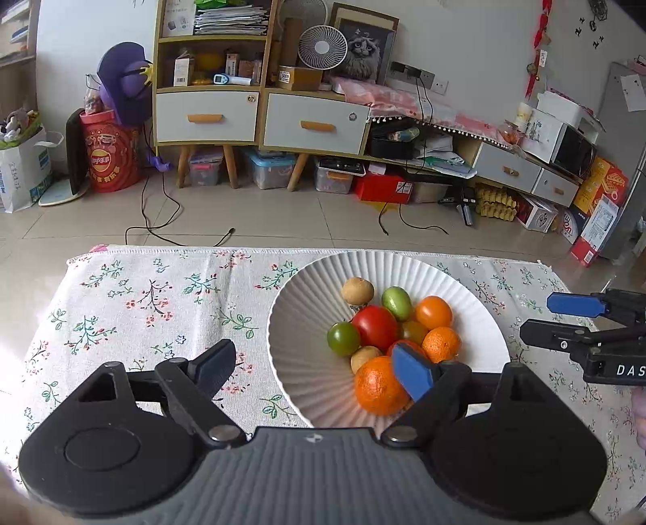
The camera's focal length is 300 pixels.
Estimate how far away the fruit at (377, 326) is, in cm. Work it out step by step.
Actual span ≈ 3.4 cm
Edges: (361, 342), (391, 313)
Span in pixels = √((391 - 361)² + (342 - 313)²) = 42 px
Depth = focal length · actual span / span in pixels = 300 · 3.4 / 42 = 24.3 cm
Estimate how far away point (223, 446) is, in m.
0.054
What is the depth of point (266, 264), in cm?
32.0
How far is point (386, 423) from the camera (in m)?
0.185
